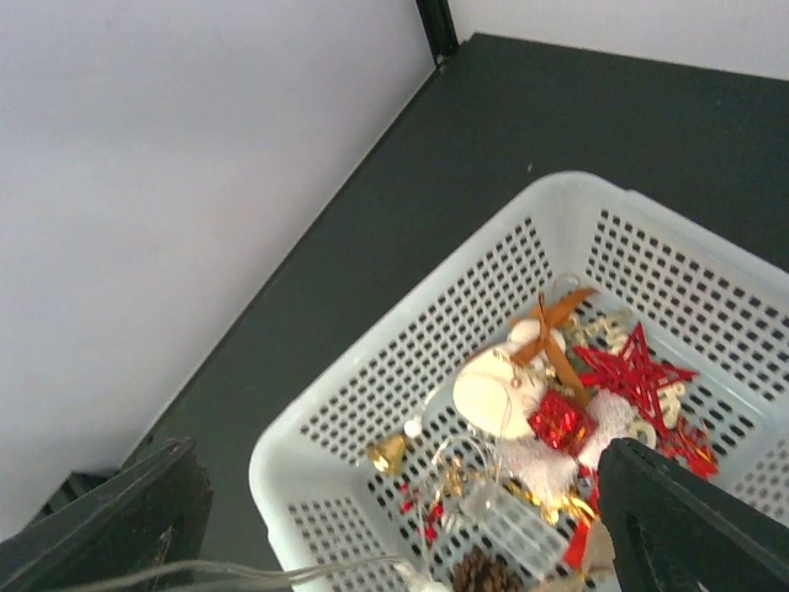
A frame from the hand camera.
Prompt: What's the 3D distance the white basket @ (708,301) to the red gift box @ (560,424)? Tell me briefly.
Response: Around 13.3cm.

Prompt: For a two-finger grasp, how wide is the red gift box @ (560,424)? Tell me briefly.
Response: Something like 3.9cm.

